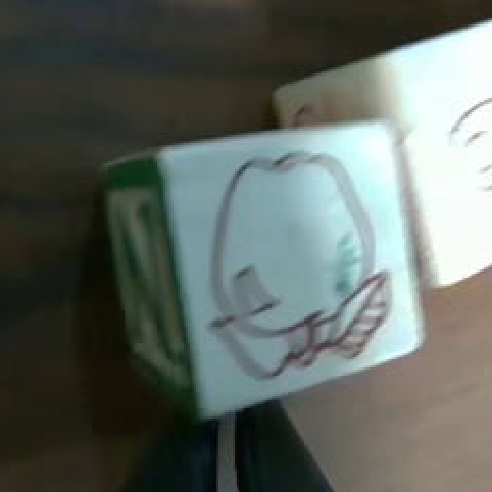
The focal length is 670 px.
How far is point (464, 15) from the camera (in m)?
0.124
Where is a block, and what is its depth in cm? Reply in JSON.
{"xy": [256, 217], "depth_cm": 7.4}
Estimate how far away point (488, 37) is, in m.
0.089
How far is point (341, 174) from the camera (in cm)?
7.8
